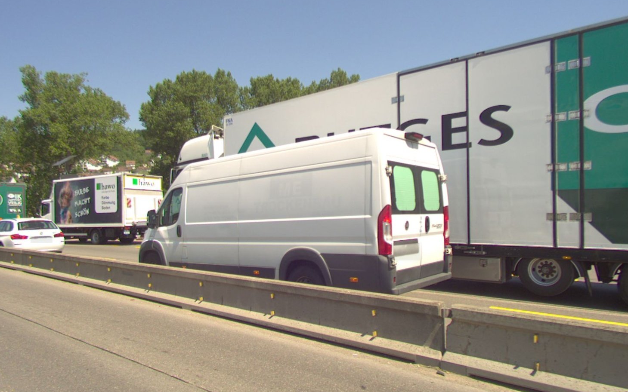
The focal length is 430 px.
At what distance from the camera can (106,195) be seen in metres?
21.6

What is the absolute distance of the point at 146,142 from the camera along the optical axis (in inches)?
2946

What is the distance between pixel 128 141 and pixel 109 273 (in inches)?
2444

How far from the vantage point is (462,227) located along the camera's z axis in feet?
20.9

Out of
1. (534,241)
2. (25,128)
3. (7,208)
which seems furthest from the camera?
(25,128)

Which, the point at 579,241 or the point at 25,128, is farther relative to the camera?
the point at 25,128

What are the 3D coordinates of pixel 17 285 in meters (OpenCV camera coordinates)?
(-6.58, 1.92, 9.17)

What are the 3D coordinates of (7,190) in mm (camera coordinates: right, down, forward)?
(-20502, -370, 27849)

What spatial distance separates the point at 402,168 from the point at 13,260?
11817mm

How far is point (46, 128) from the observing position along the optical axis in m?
63.1

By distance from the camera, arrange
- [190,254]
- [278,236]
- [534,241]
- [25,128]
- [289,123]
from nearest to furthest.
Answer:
[278,236] < [534,241] < [190,254] < [289,123] < [25,128]

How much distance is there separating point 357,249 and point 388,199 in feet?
2.38

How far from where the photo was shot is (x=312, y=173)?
5.97m

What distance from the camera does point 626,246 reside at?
245 inches

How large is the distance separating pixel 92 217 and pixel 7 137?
161ft

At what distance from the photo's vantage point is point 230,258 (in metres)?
6.92

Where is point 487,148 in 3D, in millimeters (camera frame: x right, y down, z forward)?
(2923, -776, 7439)

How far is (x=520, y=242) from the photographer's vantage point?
23.2 ft

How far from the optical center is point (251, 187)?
670cm

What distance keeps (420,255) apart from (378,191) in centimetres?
90

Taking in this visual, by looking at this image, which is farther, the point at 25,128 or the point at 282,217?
the point at 25,128

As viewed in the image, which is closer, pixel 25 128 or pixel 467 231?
pixel 467 231

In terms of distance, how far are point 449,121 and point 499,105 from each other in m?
0.85
